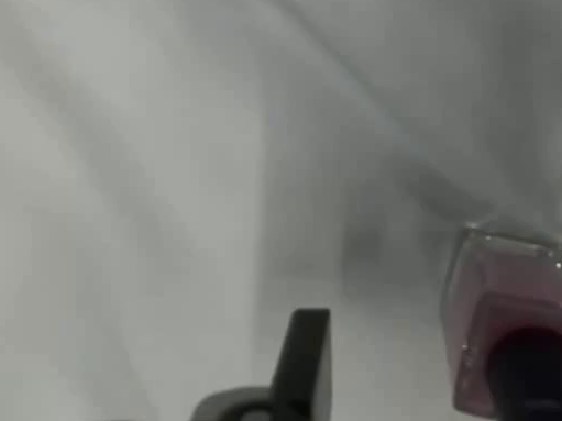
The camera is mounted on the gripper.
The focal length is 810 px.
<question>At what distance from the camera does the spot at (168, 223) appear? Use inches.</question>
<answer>The spot at (168, 223) sits about 7.8 in away.</answer>
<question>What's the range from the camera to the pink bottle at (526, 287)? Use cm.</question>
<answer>I'd estimate 15.9 cm.</answer>
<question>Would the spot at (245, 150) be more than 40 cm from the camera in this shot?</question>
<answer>No</answer>
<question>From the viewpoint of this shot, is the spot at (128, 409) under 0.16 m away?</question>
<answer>No</answer>
